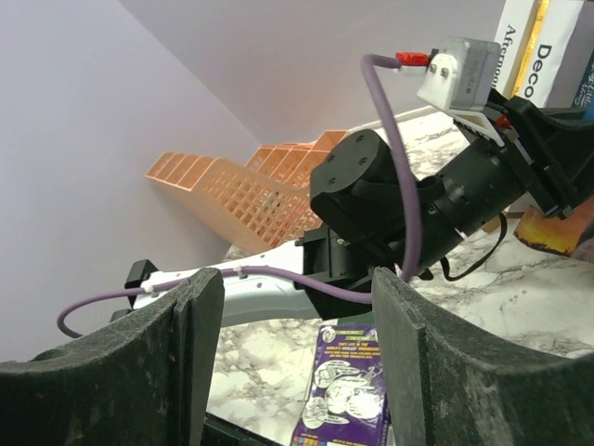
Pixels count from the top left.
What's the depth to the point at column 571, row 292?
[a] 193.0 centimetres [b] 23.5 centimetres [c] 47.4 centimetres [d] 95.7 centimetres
[c] 47.4 centimetres

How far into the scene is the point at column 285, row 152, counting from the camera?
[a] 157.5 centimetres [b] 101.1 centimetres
[b] 101.1 centimetres

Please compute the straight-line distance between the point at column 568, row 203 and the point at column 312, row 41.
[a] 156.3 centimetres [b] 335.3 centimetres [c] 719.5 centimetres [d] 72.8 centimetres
[d] 72.8 centimetres

